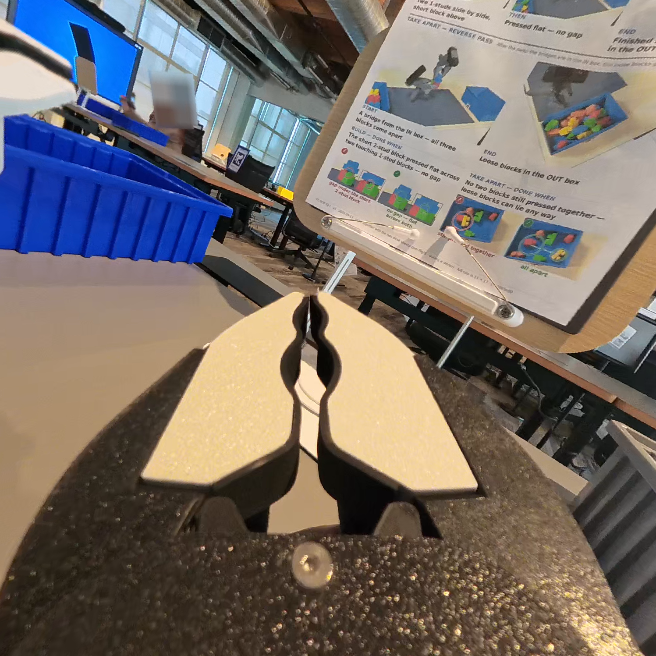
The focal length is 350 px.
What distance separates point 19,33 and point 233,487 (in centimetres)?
21.3

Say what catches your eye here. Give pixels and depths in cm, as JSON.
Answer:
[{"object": "white clip bar", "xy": [420, 266], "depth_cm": 32.1}, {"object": "blue bin", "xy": [70, 197], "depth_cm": 34.6}]

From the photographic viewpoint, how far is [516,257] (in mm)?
303

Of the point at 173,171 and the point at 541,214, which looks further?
the point at 173,171

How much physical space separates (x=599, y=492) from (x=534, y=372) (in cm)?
127.0

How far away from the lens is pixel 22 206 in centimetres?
32.0

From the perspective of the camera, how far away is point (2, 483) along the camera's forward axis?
156mm

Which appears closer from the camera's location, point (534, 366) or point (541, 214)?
point (541, 214)

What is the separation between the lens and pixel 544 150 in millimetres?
303

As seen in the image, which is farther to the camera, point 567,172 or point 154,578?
point 567,172

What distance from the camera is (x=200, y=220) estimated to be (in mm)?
514

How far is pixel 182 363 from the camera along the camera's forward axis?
0.090 m

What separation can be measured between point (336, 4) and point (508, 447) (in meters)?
4.497

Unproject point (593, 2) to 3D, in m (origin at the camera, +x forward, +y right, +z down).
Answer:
(0.293, 0.215, -0.267)

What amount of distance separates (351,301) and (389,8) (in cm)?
367.4

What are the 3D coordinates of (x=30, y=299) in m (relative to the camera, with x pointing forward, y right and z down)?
(0.282, -0.251, -0.025)

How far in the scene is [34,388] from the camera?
208 millimetres

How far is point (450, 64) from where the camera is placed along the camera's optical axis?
335mm
